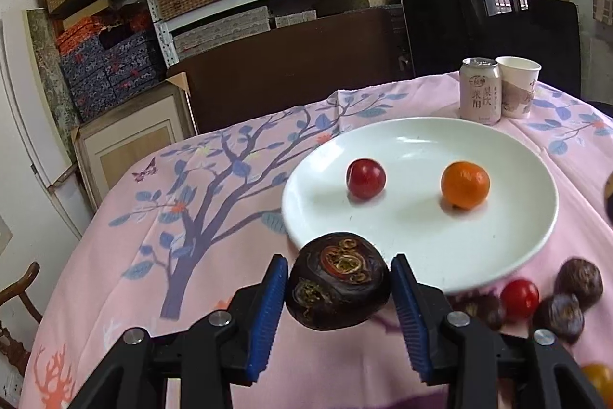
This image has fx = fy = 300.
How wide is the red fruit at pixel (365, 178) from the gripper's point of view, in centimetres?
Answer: 3.7
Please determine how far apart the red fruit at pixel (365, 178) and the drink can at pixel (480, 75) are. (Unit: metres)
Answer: 0.237
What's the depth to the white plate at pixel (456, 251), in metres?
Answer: 0.220
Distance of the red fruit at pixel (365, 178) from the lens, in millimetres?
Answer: 276
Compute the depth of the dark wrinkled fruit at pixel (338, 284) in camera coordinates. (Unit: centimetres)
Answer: 11.1
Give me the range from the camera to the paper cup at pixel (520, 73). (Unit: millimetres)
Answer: 341
